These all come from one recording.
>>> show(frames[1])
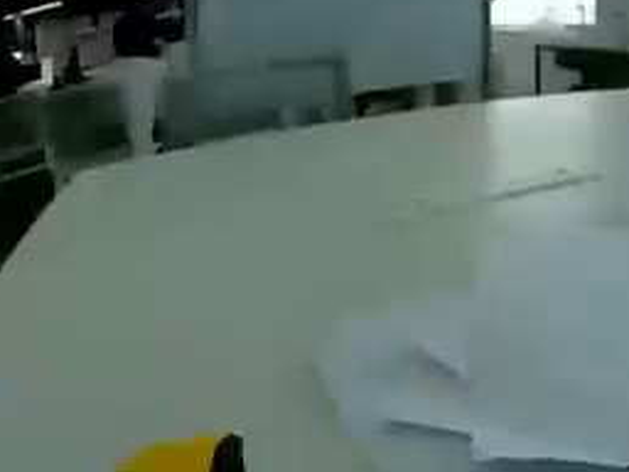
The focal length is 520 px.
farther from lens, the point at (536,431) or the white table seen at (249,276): the white table seen at (249,276)
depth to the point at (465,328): 0.321 m
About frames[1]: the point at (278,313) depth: 0.383 m
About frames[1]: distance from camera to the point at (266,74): 1.178 m
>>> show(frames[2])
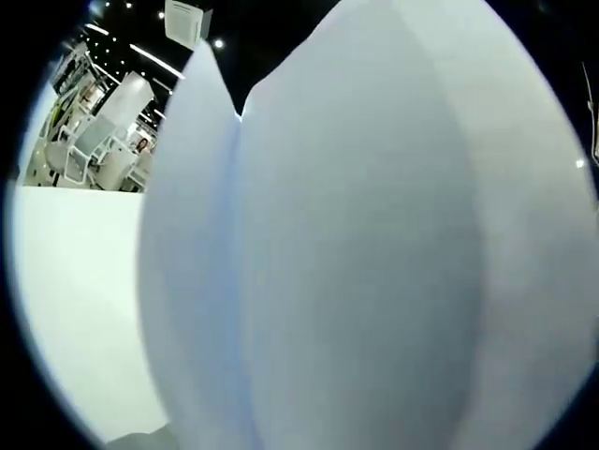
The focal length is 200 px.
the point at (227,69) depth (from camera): 2.337 m
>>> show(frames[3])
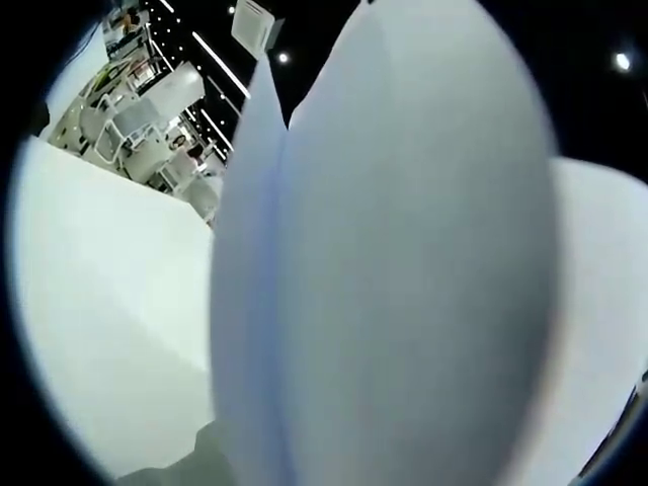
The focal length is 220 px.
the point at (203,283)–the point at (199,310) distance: 0.097 m
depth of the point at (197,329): 0.173 m
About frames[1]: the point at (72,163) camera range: 2.107 m
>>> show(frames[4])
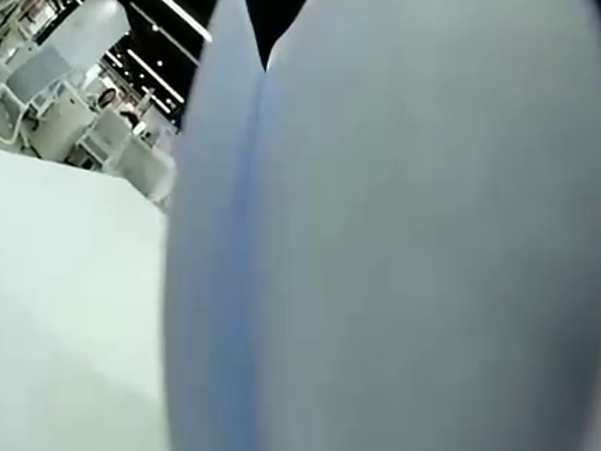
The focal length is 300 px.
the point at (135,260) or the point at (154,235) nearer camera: the point at (135,260)
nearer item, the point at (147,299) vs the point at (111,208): the point at (147,299)
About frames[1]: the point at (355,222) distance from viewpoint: 0.534 m
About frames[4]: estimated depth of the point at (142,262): 0.346 m
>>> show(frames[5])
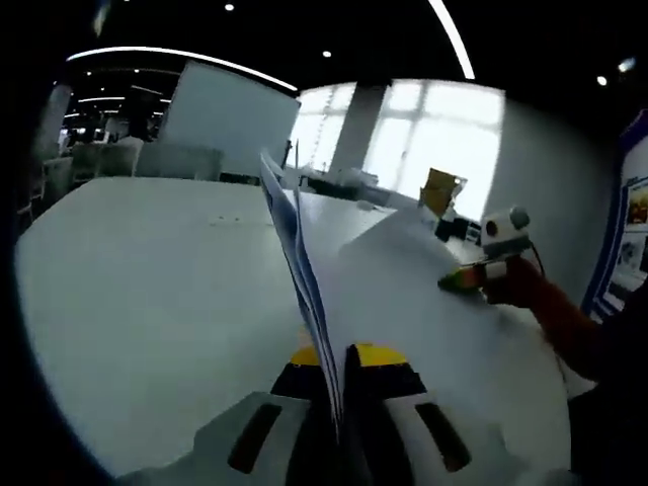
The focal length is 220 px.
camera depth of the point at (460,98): 1.955 m
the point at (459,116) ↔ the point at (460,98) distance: 0.295 m
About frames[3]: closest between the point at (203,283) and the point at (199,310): the point at (199,310)
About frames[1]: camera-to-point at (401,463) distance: 0.227 m
